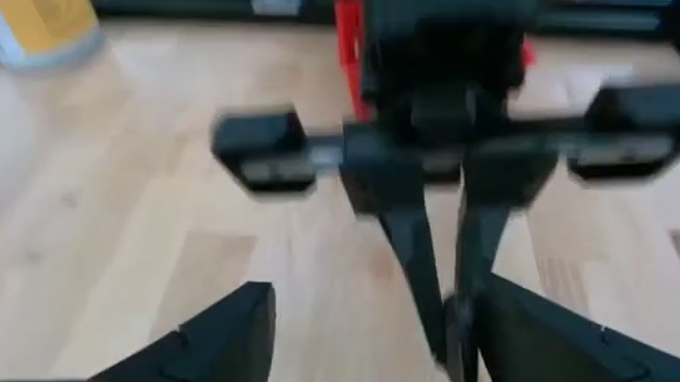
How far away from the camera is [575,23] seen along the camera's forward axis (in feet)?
1.540

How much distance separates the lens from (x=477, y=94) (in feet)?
0.538

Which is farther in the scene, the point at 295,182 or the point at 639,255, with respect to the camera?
the point at 639,255

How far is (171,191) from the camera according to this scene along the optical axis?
13.01 inches

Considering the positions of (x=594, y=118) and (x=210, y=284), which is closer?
(x=594, y=118)

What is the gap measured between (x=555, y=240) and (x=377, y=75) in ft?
0.653

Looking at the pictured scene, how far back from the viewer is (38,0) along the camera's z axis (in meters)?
0.407

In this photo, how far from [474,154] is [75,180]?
31.0cm

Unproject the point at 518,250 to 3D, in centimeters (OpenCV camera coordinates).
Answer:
(11.8, 4.0, 29.3)

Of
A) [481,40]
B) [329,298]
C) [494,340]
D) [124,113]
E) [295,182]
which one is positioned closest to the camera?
[494,340]

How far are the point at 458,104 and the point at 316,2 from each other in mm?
367

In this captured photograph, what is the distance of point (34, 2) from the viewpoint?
40.5cm

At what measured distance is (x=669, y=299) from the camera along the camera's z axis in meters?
0.268

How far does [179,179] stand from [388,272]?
0.577 ft

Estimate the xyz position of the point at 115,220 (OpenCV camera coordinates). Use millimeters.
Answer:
(-161, 21, 312)

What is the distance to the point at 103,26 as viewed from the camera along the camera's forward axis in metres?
0.503

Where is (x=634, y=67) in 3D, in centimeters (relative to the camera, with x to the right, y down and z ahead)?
(28.6, -12.0, 43.9)

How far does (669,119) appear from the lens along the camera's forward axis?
146 mm

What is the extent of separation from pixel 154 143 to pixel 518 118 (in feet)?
0.976

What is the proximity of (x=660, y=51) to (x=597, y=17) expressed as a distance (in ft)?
0.230

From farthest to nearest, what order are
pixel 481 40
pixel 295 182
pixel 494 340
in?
pixel 295 182, pixel 481 40, pixel 494 340

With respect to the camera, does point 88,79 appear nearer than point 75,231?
No

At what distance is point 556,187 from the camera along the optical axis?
331 millimetres
